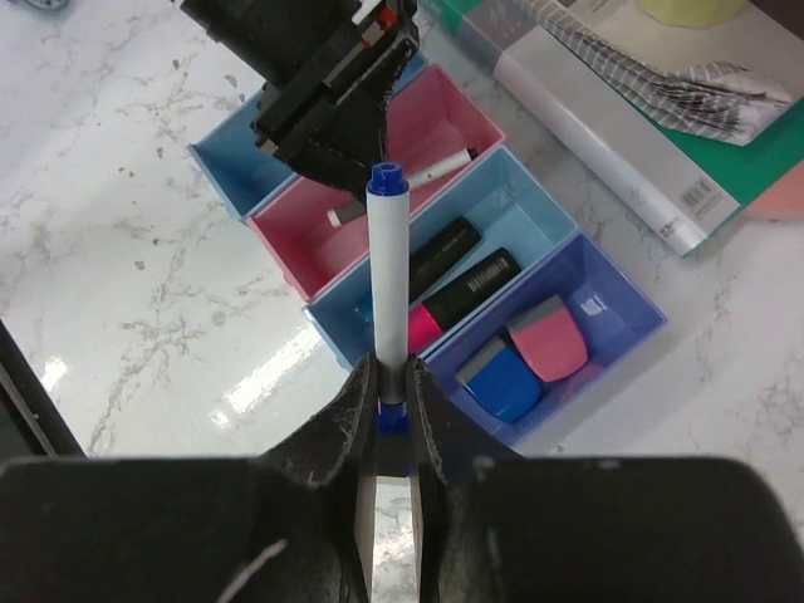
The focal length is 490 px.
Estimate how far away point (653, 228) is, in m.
0.328
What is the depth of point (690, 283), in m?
0.348
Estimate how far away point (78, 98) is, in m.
0.467
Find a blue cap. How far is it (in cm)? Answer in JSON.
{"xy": [386, 182], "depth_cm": 10.9}
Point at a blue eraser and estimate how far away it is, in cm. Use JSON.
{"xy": [495, 377], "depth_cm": 33.9}
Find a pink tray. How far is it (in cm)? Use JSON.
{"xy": [434, 119], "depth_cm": 38.3}
